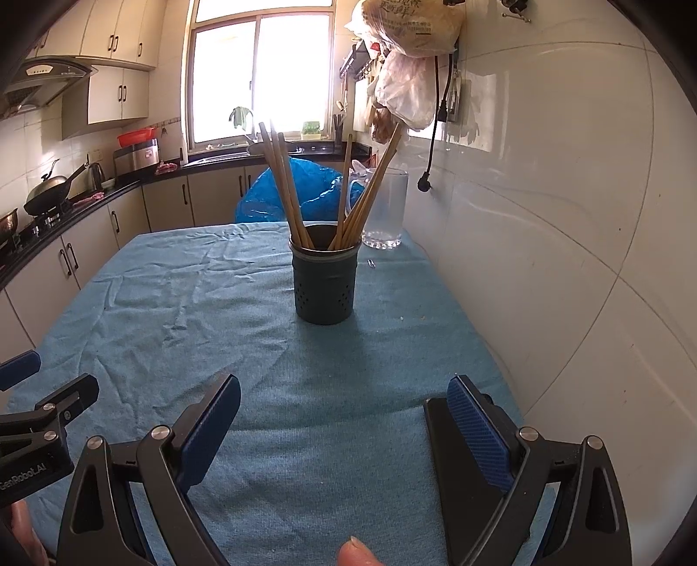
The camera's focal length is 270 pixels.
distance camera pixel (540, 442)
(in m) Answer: ~0.057 metres
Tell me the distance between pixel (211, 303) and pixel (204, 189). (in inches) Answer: ~52.8 inches
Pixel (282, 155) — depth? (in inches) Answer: ~9.6 inches
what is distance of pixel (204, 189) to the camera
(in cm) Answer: ~132.4 centimetres
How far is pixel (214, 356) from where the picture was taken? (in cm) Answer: ~27.2 centimetres
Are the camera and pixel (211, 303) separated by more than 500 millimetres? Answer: no
